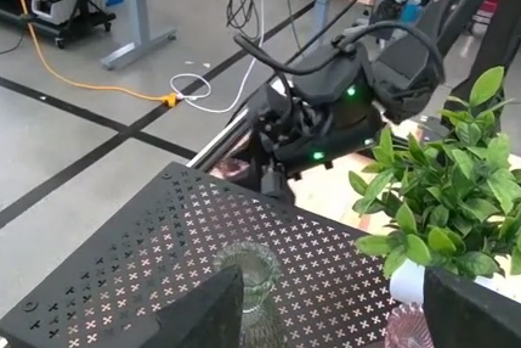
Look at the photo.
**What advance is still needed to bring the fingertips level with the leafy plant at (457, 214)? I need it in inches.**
5.3 in

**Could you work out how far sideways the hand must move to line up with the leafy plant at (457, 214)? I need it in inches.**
3.4 in right

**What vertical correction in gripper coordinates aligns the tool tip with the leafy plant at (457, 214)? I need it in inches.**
1.0 in down

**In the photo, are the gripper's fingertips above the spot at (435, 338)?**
yes

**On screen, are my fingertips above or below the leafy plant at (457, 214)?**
below

